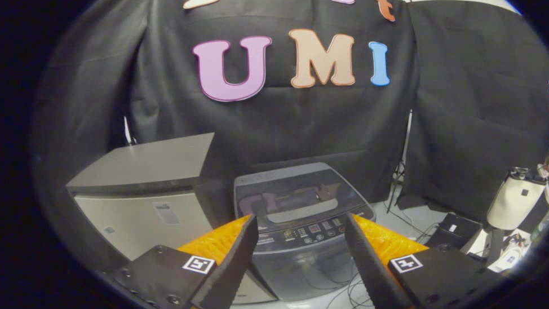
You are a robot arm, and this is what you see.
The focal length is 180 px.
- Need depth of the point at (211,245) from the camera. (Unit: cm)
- 9.9 cm
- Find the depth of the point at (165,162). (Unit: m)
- 0.303 m
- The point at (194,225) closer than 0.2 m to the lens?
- nope
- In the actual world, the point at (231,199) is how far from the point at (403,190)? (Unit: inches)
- 51.4 in
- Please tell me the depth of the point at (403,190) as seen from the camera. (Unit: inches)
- 45.9 in
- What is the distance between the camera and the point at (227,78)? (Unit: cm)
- 65.1 cm
